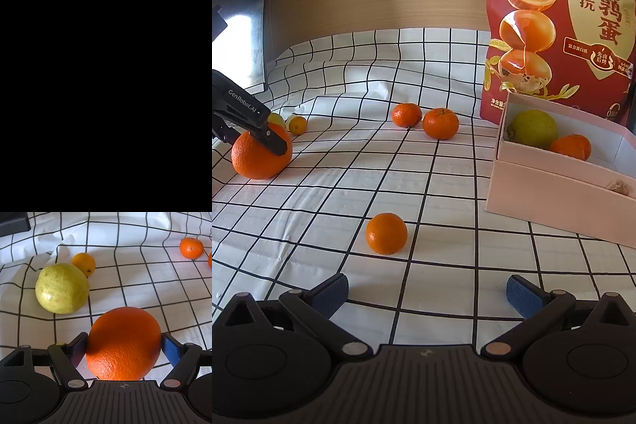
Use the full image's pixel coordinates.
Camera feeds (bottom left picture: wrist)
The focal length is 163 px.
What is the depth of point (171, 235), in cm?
27.1
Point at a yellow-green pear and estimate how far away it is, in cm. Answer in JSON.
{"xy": [61, 289], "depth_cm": 16.0}
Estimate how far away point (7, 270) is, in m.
0.181
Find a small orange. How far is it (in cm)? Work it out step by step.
Pixel: (84, 263)
Endpoints: (76, 254), (94, 271)
Size in pixels = √((94 − 76)² + (271 − 254)²) = 25 px
Real size ≈ 3.5 cm
Depth = focal length × real size ÷ size in pixels = 163 × 3.5 ÷ 25 = 22.8 cm
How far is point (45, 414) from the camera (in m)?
0.040
